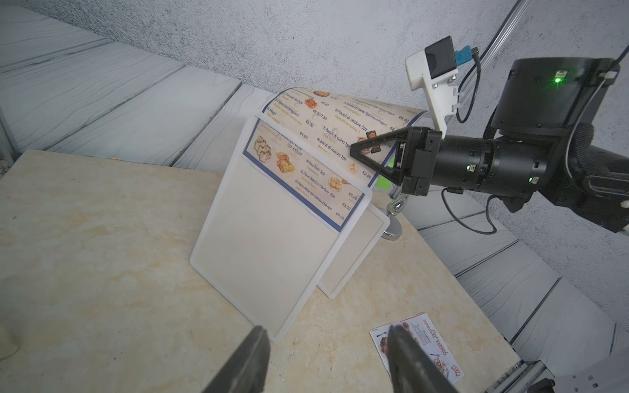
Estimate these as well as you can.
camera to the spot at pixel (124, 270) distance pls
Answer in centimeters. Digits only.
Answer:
35.5
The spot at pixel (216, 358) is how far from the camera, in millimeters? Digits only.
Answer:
331
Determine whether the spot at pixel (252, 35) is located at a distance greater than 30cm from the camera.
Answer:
Yes
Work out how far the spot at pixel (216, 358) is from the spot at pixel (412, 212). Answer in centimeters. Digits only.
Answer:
88.2
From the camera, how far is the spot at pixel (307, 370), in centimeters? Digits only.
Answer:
37.3
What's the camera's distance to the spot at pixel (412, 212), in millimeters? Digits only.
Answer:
980
